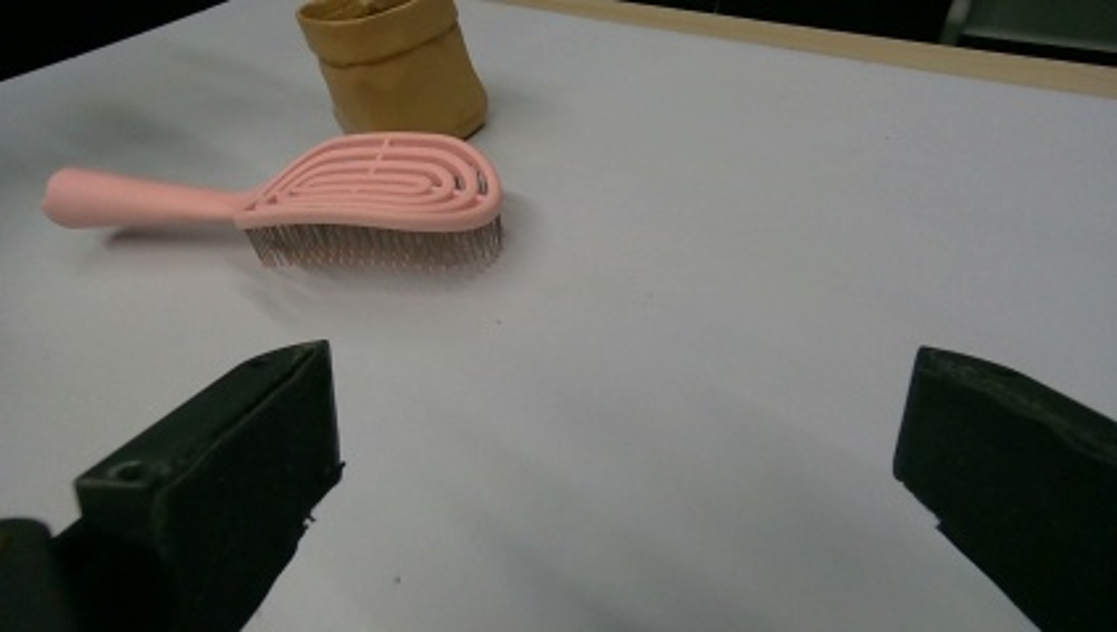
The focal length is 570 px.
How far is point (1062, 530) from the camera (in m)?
0.06
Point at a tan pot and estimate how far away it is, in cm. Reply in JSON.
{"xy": [401, 77], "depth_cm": 28.4}
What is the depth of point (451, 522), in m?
0.17
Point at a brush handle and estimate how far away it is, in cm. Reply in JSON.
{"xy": [96, 198], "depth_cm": 26.8}
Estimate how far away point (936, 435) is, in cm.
7.8
